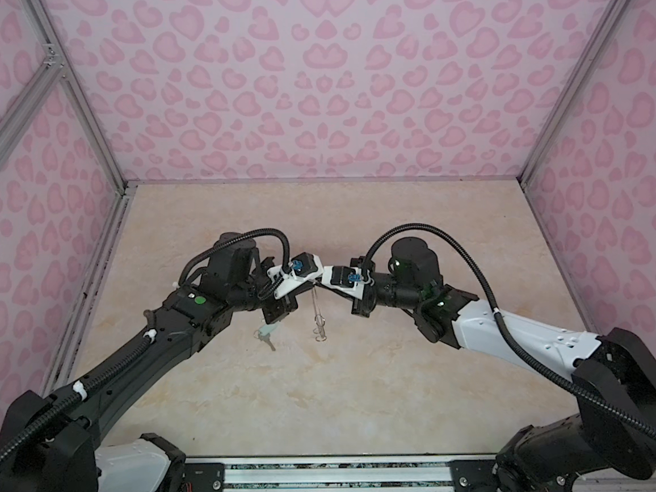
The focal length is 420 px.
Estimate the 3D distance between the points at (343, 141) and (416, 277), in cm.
59.6
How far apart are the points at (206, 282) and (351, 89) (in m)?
0.65
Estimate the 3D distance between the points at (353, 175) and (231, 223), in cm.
38.8
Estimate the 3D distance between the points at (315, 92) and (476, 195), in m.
0.55
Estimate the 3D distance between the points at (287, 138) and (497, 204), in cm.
61.6
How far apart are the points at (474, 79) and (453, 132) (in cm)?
16.0
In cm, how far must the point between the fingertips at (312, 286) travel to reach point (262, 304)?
12.7
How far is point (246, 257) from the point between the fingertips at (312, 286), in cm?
19.5
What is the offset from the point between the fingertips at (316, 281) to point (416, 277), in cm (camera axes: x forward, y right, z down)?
-13.9, 14.9, -2.6
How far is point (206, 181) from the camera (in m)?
1.26
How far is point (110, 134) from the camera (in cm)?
114.2
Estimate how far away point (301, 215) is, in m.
1.18
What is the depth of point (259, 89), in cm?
104.8
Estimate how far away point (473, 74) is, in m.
1.02
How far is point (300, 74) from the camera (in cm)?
101.9
